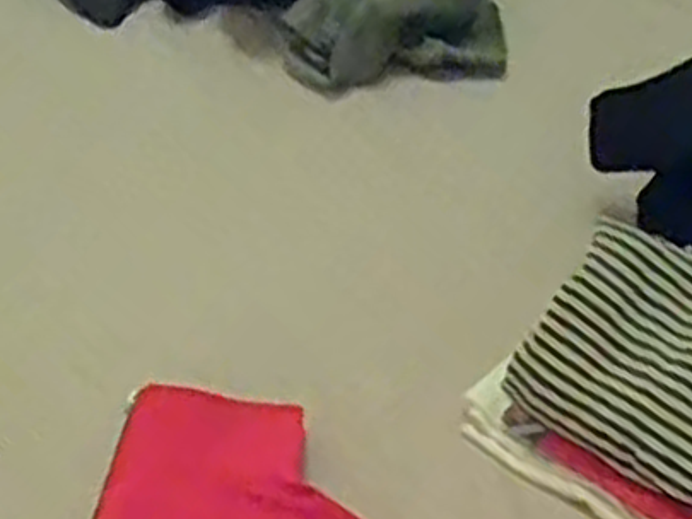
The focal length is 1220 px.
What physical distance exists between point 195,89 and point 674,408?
50.0 centimetres

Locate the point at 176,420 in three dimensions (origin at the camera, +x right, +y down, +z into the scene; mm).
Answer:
(-99, 95, 716)

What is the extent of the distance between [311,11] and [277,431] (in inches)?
14.82

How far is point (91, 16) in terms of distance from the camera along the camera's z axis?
106.4 centimetres

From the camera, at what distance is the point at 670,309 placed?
27.58 inches

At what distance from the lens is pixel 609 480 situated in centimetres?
69.0

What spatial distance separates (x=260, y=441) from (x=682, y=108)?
329 millimetres

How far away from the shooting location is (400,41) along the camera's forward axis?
3.118 ft

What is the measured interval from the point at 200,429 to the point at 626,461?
244 millimetres

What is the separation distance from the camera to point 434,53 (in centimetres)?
95.1

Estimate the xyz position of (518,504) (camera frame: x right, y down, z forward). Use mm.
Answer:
(104, 147, 731)

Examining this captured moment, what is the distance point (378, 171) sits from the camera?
3.109 ft

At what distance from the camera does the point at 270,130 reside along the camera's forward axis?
0.966 m

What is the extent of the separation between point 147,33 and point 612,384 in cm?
53.5

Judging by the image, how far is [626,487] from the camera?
0.684 metres

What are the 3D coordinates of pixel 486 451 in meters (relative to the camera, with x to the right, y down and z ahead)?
(0.086, 0.118, 0.750)

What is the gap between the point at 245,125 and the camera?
0.974 m

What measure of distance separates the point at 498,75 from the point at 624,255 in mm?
294
